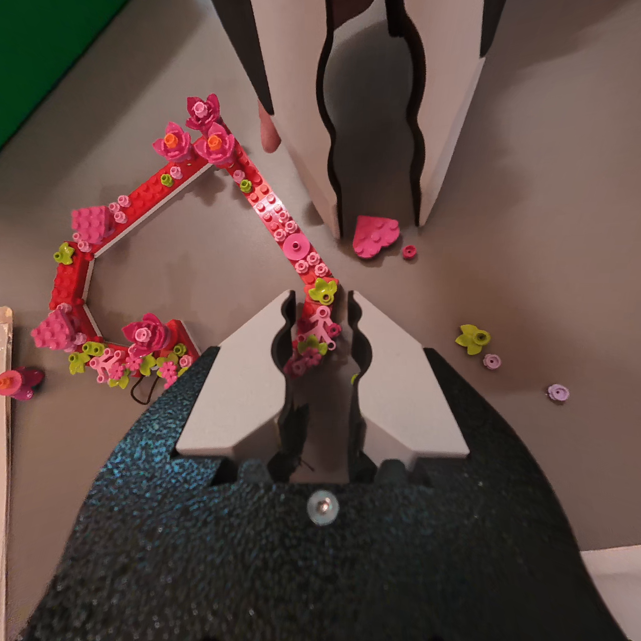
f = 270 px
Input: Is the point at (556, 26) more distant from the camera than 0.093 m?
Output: yes
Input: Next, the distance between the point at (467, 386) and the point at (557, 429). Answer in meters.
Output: about 0.092 m
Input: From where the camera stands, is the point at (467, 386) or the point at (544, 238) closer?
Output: the point at (467, 386)
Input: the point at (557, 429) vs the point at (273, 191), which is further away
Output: the point at (273, 191)
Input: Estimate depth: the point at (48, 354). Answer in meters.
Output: about 0.188 m
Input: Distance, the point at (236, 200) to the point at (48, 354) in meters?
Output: about 0.170 m
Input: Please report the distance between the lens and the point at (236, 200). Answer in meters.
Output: about 0.176 m
